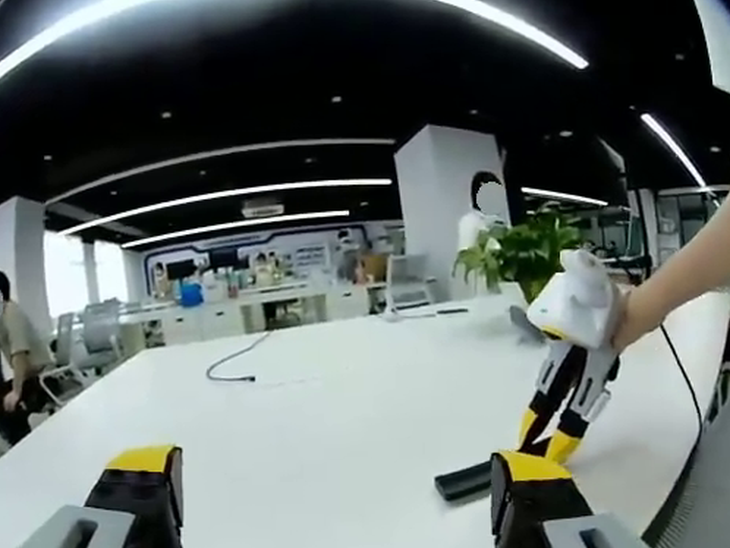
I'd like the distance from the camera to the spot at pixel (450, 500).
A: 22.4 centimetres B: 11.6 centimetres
A
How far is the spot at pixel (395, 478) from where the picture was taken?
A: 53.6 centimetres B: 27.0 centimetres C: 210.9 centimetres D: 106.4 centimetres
B
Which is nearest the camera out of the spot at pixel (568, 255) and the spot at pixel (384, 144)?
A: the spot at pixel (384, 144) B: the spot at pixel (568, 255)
B
